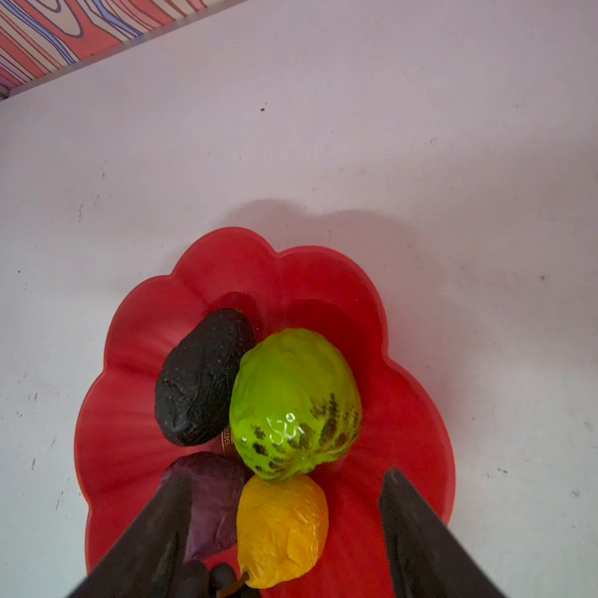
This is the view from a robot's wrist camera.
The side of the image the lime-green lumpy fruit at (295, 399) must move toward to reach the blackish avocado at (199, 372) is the left.
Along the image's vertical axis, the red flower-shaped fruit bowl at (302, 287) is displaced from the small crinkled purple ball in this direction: up.
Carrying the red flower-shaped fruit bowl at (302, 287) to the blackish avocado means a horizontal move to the left in the frame.
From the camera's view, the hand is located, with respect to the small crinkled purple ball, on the right.
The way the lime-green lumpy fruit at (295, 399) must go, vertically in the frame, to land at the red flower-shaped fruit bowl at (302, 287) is up.
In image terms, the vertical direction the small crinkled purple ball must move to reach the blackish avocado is up.
